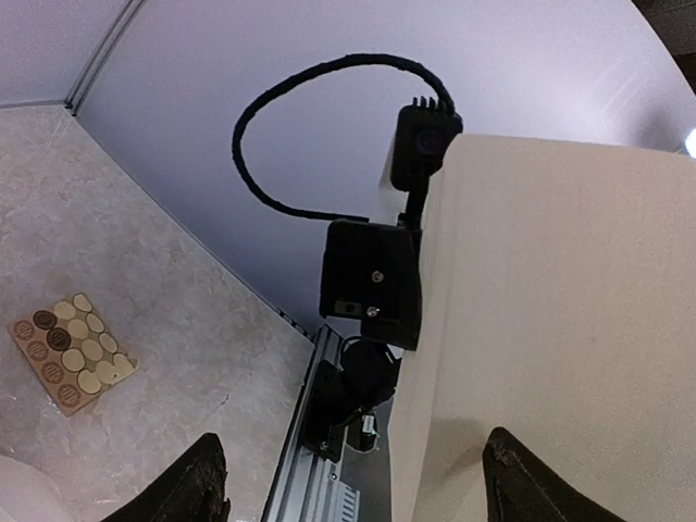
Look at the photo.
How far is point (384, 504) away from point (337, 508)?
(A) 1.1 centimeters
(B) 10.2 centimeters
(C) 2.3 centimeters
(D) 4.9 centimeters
B

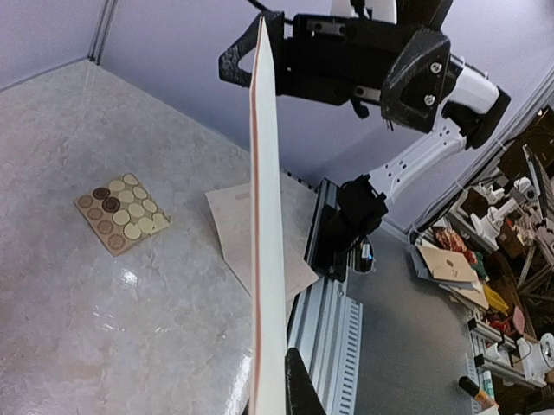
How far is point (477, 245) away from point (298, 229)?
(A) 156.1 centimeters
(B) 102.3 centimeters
B

